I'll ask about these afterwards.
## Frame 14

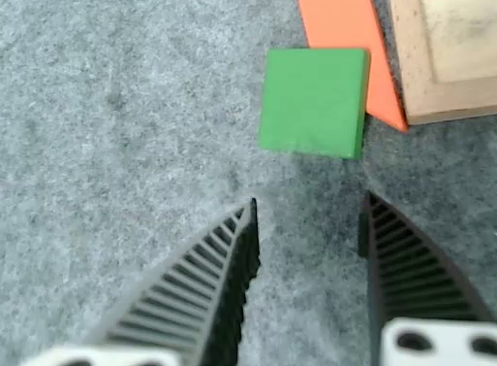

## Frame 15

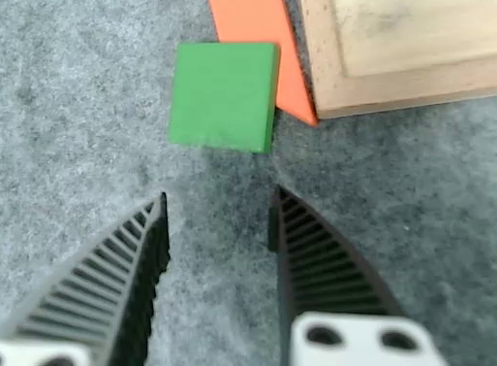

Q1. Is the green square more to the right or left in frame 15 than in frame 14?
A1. left

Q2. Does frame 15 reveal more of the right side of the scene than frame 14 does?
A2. yes

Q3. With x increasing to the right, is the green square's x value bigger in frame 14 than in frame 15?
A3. yes

